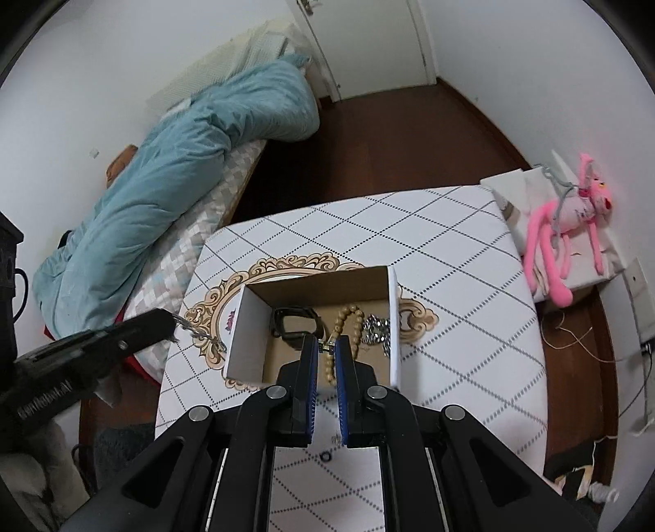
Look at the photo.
The table at [450, 246] is it farther from camera than the teal duvet at [184, 164]?
Options: Yes | No
No
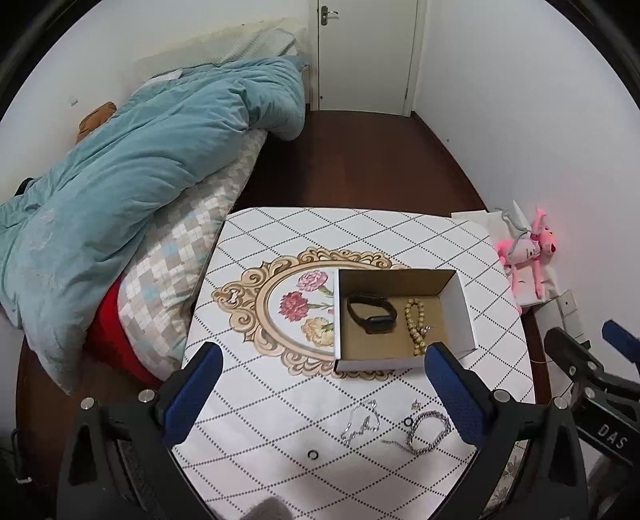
The point at [452, 284] is it farther from camera than the counter at [280, 248]?
Options: No | Yes
No
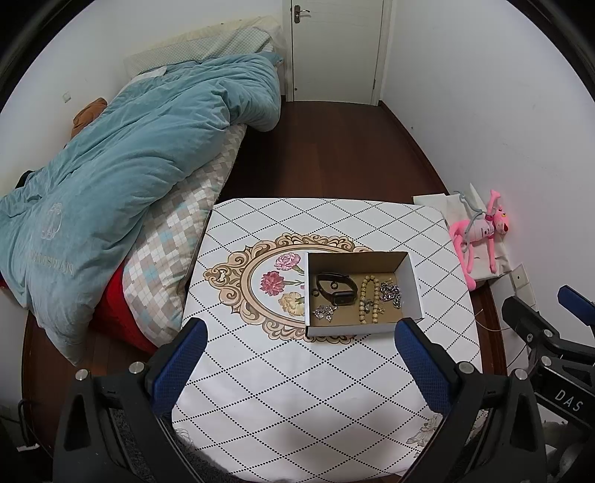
The table at [282, 390] is it farther from camera than the point at [446, 409]?
Options: Yes | No
Yes
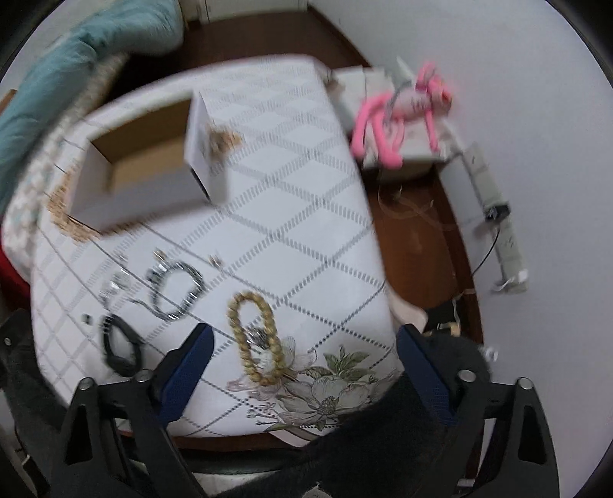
The point at [208, 428] is it farther from camera than the power strip at [507, 244]?
Options: Yes | No
No
